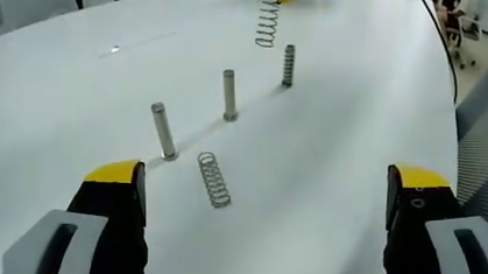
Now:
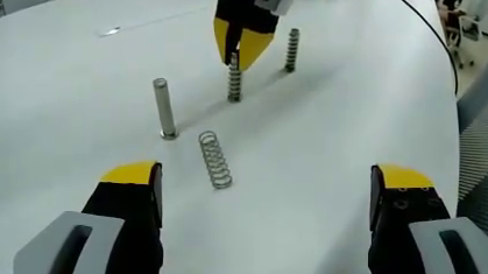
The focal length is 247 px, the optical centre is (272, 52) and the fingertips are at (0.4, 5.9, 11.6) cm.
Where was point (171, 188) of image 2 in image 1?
[171, 207]
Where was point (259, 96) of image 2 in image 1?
[256, 113]
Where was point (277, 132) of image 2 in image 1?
[275, 149]
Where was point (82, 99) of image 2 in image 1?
[83, 122]
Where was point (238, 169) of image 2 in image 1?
[236, 187]
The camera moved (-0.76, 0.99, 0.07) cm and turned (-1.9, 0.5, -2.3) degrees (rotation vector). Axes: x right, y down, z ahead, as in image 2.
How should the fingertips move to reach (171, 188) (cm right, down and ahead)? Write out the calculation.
Match in image 1: (171, 207)
Lens distortion: too large to triangulate
Depth ≈ 15.3 cm
Right of the camera ≈ -7.5 cm
Down from the camera ≈ 10.1 cm
Offset = (right, down, depth) - fingertips = (-7.5, 10.1, 15.3) - (0.4, 5.9, 11.6) = (-7.9, 4.2, 3.7) cm
Would the fingertips close on that exact spot? no
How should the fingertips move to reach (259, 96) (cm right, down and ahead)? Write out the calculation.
Match in image 1: (256, 113)
Lens distortion: small
Without the rotation = (256, 113) rotated by (1.9, -0.5, 2.3) degrees = (252, 104)
Parallax in y = 104 - 96 = 8 px, too small to triangulate
Depth ≈ 28.0 cm
Right of the camera = (x - centre x) × depth / focal length = (259 - 272) × 28.0 / 247 = -1.5 cm
Down from the camera = (y - centre y) × depth / focal length = (96 - 52) × 28.0 / 247 = 5.0 cm
Offset = (right, down, depth) - fingertips = (-1.5, 5.0, 28.0) - (0.4, 5.9, 11.6) = (-1.9, -0.9, 16.4) cm
Would the fingertips close on that exact spot? no
